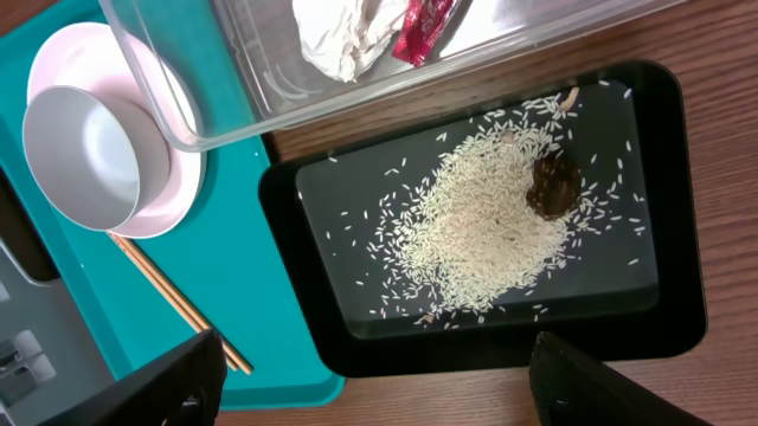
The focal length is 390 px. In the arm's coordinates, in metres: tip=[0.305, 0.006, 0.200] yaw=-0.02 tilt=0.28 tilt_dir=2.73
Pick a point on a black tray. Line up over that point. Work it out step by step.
Black tray: pixel (628, 311)
Spot straight below the gripper: (448, 173)
Gap right in the picture ≈ 0.138 m
Gap up in the picture ≈ -0.094 m
Picture right, in the arm's axes = (cos(yaw), sin(yaw)) = (cos(-0.02), sin(-0.02)) = (1.000, -0.020)
Picture up, in the arm's axes = (-sin(yaw), cos(yaw)) = (0.020, 1.000)
Move = gap right × picture right + gap up × picture up = 0.138 × (1.000, -0.020) + (-0.094) × (0.020, 1.000) = (0.136, -0.097) m
New position = tip + move = (0.305, 0.006) + (0.136, -0.097) = (0.441, -0.091) m
Length of the move = √(0.136² + (-0.097)²) = 0.167 m
Already lined up (within 0.02 m)? 0.167 ≥ 0.02, so no
